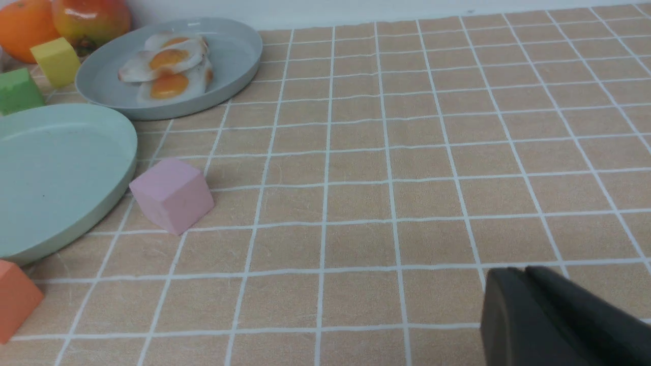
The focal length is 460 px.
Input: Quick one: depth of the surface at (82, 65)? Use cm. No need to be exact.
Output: 47 cm
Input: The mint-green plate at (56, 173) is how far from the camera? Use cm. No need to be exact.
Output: 38 cm
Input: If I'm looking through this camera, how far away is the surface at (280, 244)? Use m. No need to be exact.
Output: 0.30 m
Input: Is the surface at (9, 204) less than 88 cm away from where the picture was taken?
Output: Yep
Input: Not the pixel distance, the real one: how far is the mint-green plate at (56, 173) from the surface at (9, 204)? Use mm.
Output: 41 mm
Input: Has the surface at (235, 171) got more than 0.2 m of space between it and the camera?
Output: Yep
